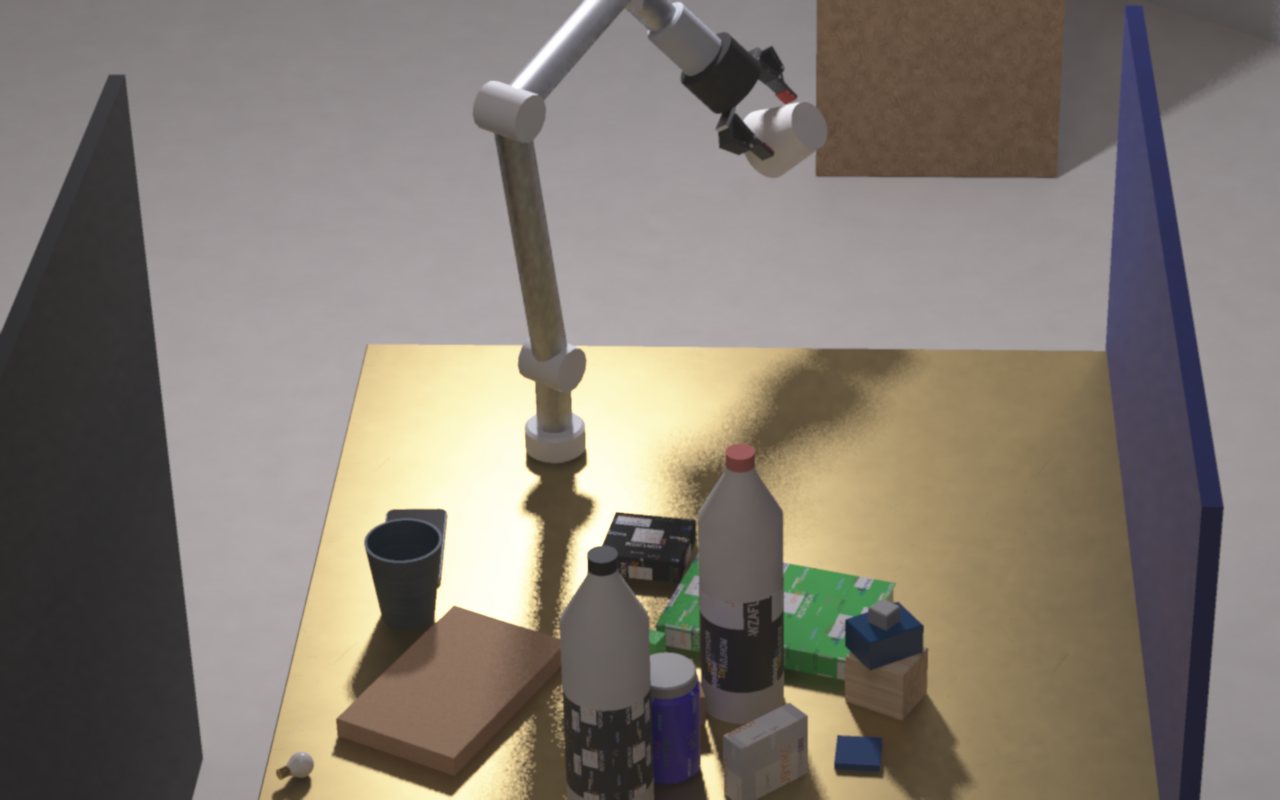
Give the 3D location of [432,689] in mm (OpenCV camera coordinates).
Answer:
(-219, 305, 3593)

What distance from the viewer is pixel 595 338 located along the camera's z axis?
554.4 centimetres

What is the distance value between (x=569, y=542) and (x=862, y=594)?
0.36m

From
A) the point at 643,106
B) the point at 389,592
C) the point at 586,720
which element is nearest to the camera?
the point at 586,720

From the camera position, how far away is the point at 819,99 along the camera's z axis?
232.92 inches

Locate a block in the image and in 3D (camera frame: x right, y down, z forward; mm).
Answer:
[883, 642], at (253, 251, 3531)

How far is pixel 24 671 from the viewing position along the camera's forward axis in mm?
3603

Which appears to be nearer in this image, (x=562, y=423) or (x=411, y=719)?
(x=411, y=719)

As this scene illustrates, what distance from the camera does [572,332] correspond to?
5562 millimetres

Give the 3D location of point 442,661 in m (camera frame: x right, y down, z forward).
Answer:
(-0.211, 0.279, 3.635)

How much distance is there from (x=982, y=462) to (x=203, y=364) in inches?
74.15

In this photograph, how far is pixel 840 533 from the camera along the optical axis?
12.682 feet

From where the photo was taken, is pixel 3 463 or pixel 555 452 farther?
pixel 555 452

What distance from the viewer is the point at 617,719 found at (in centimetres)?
334.4

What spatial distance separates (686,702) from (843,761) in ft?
0.62

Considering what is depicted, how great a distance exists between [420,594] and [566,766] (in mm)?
363

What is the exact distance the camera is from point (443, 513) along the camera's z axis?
390.4 cm

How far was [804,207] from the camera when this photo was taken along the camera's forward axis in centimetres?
590.5
